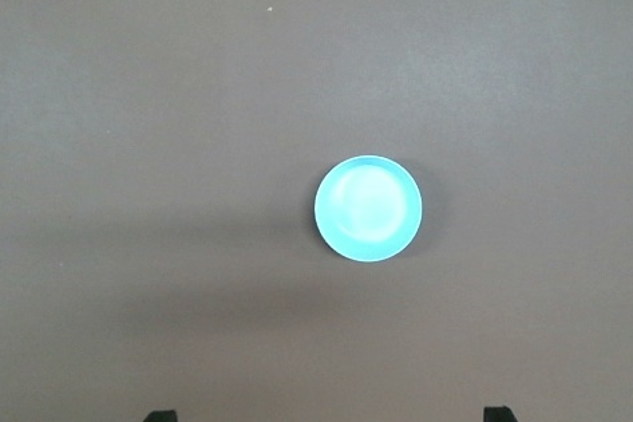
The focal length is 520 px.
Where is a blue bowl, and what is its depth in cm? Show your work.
Location: (368, 208)
Opposite edges: (313, 208), (422, 208)
Size in the image = 422 - 313 = 109 px
Physical size ~ 12.2 cm
Depth = focal length * physical size / size in the image = 520 * 12.2 / 109 = 58.2 cm
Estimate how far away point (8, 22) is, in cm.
57.6
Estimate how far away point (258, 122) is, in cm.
59.6
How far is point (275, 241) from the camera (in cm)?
62.0
